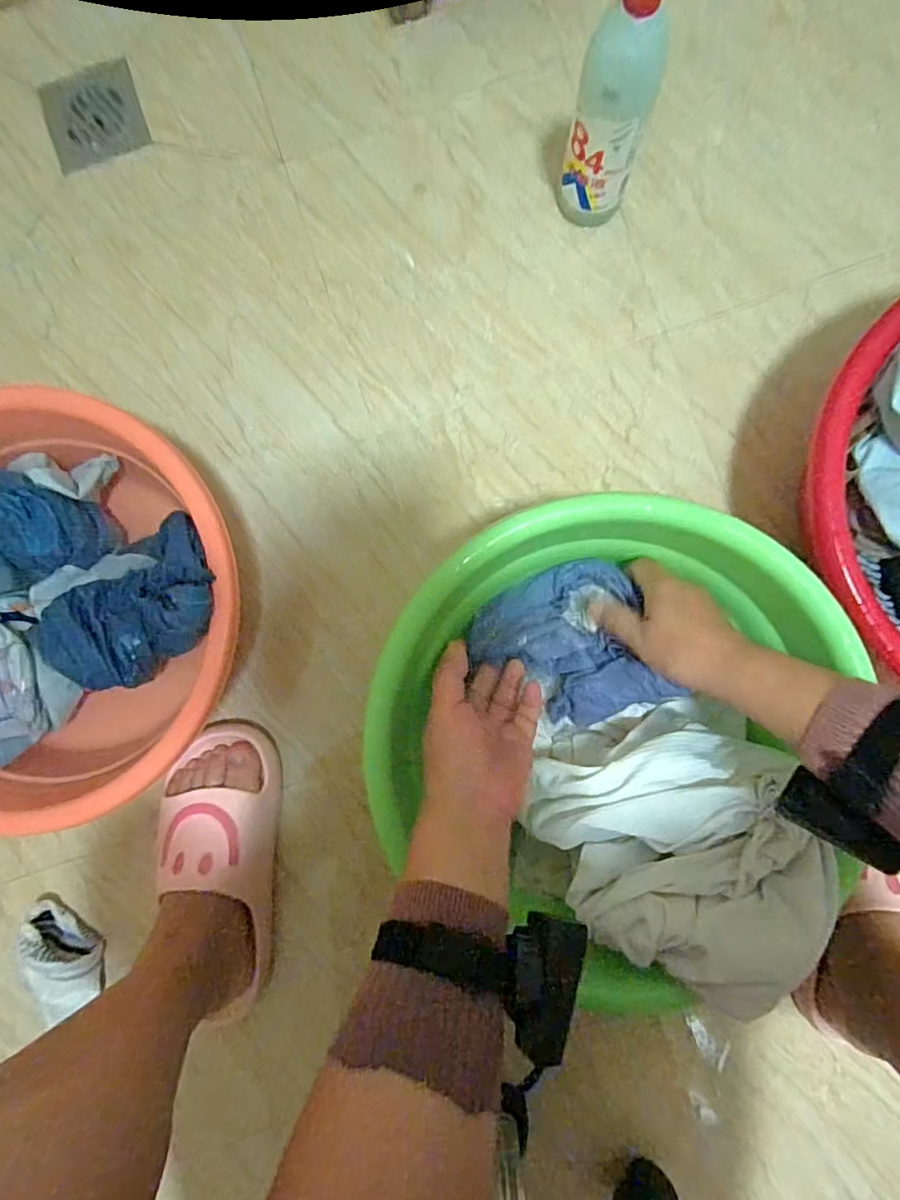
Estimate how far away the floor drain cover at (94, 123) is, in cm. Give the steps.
Opposite edges: (47, 130), (139, 100)
Actual size ~ 10.1 cm
Apparent size = sqrt((139 - 47)**2 + (130 - 100)**2) = 97 px
Focal length ~ 570 px
Depth = focal length * actual size / apparent size = 570 * 10.1 / 97 = 59.4 cm
